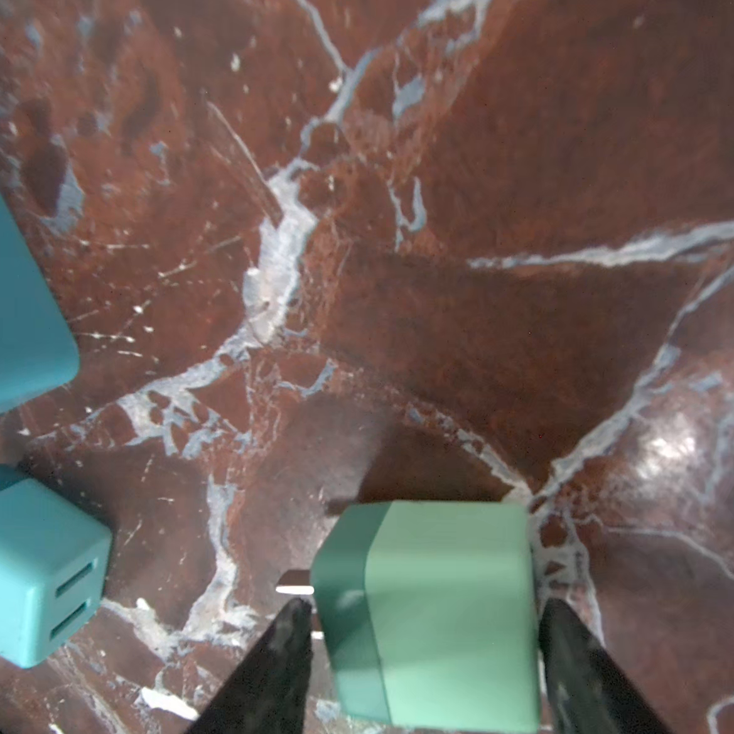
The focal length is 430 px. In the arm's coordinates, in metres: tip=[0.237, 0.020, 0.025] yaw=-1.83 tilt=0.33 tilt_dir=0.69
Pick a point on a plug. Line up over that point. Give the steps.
Plug: at (446, 584)
Going straight down, the gripper lands at: (415, 618)
Error right in the picture ≈ 0.008 m
Error up in the picture ≈ 0.016 m
Picture right, in the arm's axes = (cos(yaw), sin(yaw)) = (cos(-1.83), sin(-1.83)) = (-0.256, -0.967)
Picture up, in the arm's axes = (-sin(yaw), cos(yaw)) = (0.967, -0.256)
Move = error right × picture right + error up × picture up = 0.008 × (-0.256, -0.967) + 0.016 × (0.967, -0.256) = (0.013, -0.012) m
Target = tip + move = (0.237, 0.020) + (0.013, -0.012) = (0.250, 0.008) m
Length of the move = √(0.013² + (-0.012)²) = 0.018 m
Lined up already (within 0.02 m)? 0.018 < 0.02, so yes
